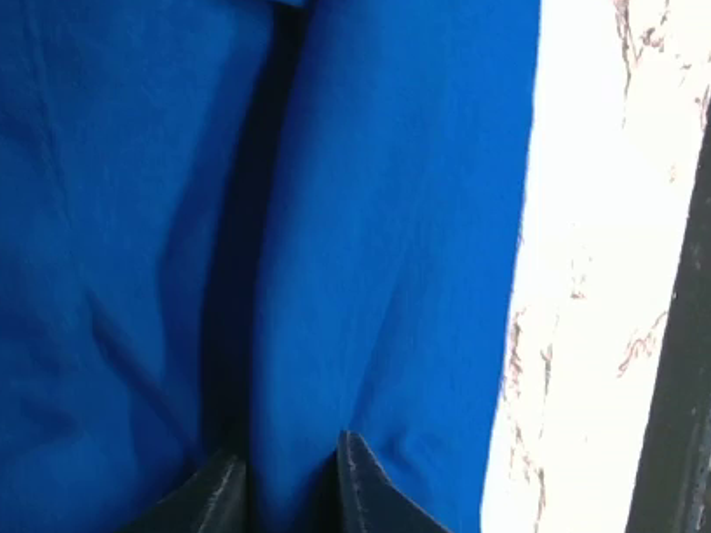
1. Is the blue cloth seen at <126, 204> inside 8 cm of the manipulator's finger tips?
Yes.
